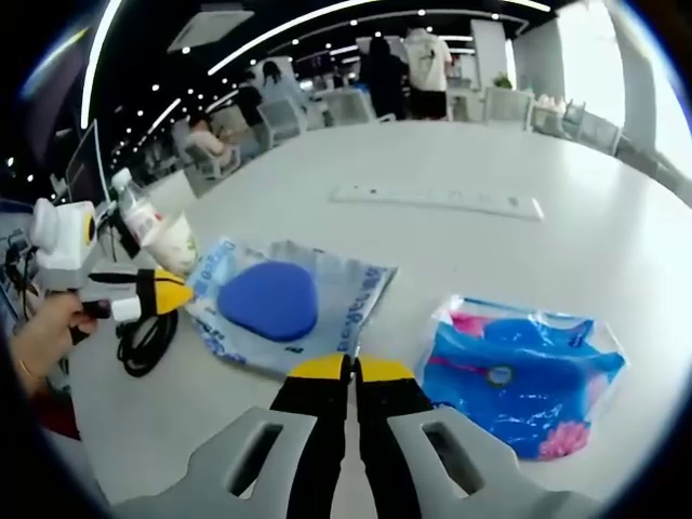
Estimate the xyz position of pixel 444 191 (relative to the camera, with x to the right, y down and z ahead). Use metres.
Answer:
(0.127, -0.085, 0.283)

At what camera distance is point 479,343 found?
92mm

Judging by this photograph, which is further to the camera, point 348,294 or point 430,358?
point 348,294

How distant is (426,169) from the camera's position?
34.9cm

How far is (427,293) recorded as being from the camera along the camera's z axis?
17.2 centimetres

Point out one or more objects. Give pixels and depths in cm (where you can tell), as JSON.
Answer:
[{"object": "pouch", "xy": [346, 296], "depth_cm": 17.2}, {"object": "black cable", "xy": [149, 337]}, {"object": "white power strip", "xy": [434, 200], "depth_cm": 27.2}, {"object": "blue flowered packet", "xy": [526, 368], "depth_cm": 8.2}]

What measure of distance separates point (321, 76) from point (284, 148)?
2744mm

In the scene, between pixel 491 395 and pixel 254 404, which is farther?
pixel 254 404

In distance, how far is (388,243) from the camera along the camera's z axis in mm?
225

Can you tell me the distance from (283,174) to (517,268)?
0.466m

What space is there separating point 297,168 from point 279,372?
445 millimetres

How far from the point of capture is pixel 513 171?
30.7cm

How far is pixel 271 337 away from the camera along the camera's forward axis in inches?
6.23

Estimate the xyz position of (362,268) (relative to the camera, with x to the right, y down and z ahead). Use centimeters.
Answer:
(1.0, 1.1, 18.2)

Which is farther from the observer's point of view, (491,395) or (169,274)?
(169,274)

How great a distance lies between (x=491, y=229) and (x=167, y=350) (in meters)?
0.367

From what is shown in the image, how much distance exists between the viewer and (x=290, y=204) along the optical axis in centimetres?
33.9

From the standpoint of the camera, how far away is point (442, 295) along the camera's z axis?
167 mm
